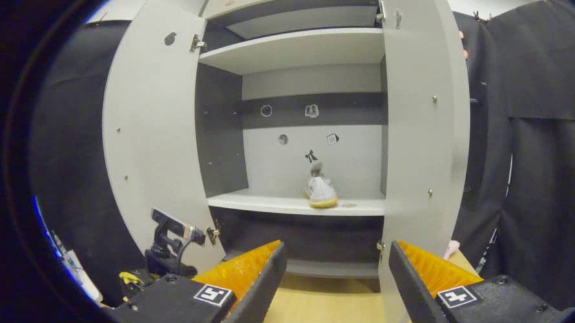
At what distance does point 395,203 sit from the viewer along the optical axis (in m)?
0.306

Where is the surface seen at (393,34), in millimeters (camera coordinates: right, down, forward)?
(160, -249, 250)

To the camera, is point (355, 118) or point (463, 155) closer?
point (463, 155)

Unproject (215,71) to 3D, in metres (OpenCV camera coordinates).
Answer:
(-0.247, -0.317, 0.573)

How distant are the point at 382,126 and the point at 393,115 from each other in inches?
13.10

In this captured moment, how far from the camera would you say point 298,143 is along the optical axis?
72.2 centimetres

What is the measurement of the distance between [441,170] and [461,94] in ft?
0.249

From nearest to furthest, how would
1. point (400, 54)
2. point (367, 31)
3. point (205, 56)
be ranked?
point (400, 54), point (367, 31), point (205, 56)

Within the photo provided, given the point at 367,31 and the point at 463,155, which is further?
the point at 367,31

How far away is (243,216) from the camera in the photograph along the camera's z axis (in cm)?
71.1

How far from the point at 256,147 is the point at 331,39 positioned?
50.2cm

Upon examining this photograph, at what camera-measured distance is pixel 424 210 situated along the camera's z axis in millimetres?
172

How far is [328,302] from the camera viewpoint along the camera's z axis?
44.4 cm

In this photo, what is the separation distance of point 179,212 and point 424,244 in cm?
48.8

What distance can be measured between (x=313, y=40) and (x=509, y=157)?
1099mm

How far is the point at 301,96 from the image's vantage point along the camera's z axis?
68.7 cm

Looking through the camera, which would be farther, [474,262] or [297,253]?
[474,262]

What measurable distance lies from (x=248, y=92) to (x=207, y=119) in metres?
0.248

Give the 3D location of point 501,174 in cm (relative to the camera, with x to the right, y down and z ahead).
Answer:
(106.1, 6.8, 61.2)

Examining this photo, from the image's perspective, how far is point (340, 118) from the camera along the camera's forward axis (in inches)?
25.93

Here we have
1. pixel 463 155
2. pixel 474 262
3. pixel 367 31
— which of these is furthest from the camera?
pixel 474 262

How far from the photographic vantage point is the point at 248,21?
52.0 cm

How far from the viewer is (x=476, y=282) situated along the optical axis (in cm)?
4.8
